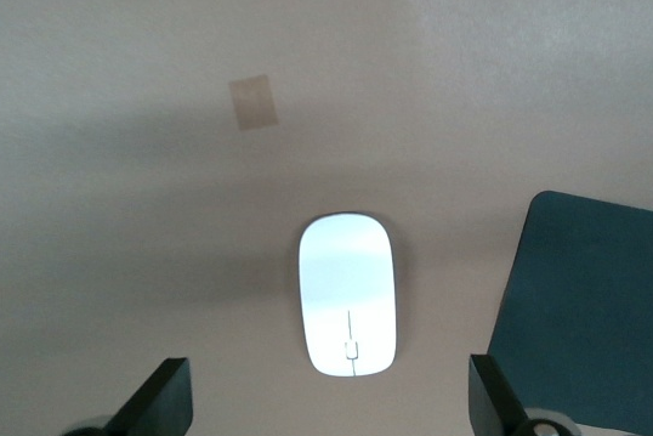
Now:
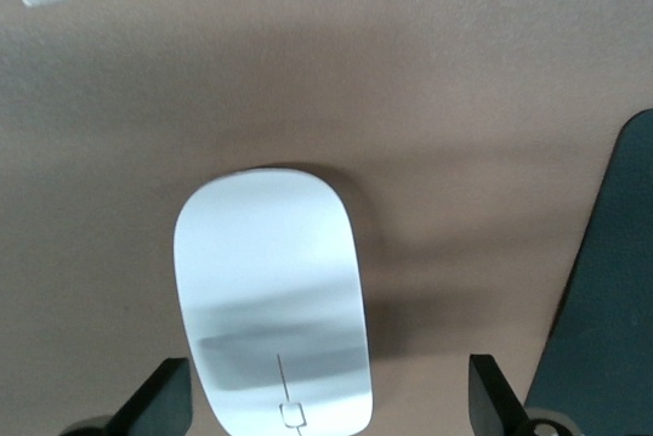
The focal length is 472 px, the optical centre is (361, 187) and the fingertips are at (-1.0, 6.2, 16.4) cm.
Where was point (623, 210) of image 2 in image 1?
[536, 245]
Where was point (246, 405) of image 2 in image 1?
[327, 341]
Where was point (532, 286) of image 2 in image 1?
[487, 285]
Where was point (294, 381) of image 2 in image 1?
[355, 328]
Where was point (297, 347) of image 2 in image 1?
[358, 308]
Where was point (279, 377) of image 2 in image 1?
[347, 324]
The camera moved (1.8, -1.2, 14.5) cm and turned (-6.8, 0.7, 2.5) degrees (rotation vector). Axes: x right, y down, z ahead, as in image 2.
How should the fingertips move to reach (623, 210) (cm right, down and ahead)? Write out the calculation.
Match in image 1: (536, 245)
Lens distortion: small
Corrected for the turn = (536, 245) rotated by (6.8, -0.7, -2.5) degrees = (529, 181)
Shift in x = 529 - 623 = -94 px
Pixels from centre = 529 - 361 = 168 px
Depth = (focal length × move right - pixels from centre × move ahead) / shift = (472 × 1.8 - 168 × 14.5) / (-94) = (849.6 - 2436) / (-94) = -1586.4 / (-94) = 16.9 cm
Right of the camera = (x - centre x) × depth / focal length = (623 - 361) × 16.9 / 472 = 9.4 cm
Down from the camera = (y - centre y) × depth / focal length = (210 - 187) × 16.9 / 472 = 0.8 cm
Offset = (right, down, depth) - fingertips = (9.4, 0.8, 16.9) - (-1.0, 6.2, 16.4) = (10.4, -5.4, 0.5) cm
Would the fingertips close on that exact spot? no
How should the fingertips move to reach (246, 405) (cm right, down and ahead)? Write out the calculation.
Match in image 1: (327, 341)
Lens distortion: small
Corrected for the turn = (327, 341) rotated by (6.8, -0.7, -2.5) degrees = (328, 283)
Shift in y = 283 - 405 = -122 px
Pixels from centre = 283 - 187 = 96 px
Depth = (focal length × move down - pixels from centre × move ahead) / shift = (472 × (-1.2) - 96 × 14.5) / (-122) = (-566.4 - 1392) / (-122) = -1958.4 / (-122) = 16.1 cm
Right of the camera = (x - centre x) × depth / focal length = (246 - 361) × 16.1 / 472 = -3.9 cm
Down from the camera = (y - centre y) × depth / focal length = (405 - 187) × 16.1 / 472 = 7.4 cm
Offset = (right, down, depth) - fingertips = (-3.9, 7.4, 16.1) - (-1.0, 6.2, 16.4) = (-2.9, 1.2, -0.3) cm
Would the fingertips close on that exact spot? maybe
